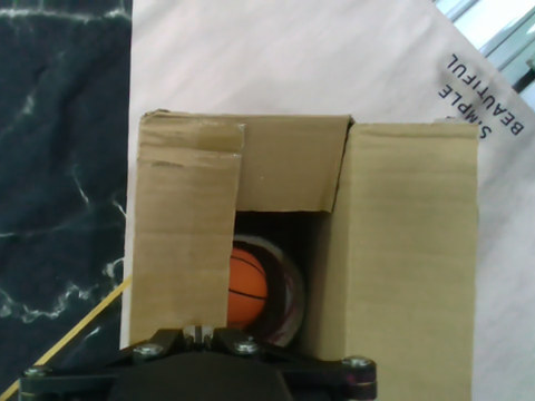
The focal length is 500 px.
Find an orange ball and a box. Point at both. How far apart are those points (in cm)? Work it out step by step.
Orange ball: pixel (246, 287), depth: about 33.5 cm
Box: pixel (380, 176), depth: about 25.4 cm
Offset across the image: about 9.4 cm
Depth offset = 33.5 - 25.4 = 8.1 cm
Total distance = sqrt(offset across the image^2 + depth offset^2) = sqrt(9.4^2 + 8.1^2) = 12.4 cm
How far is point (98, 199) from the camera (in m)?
0.388
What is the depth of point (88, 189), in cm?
38.8
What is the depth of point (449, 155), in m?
0.244
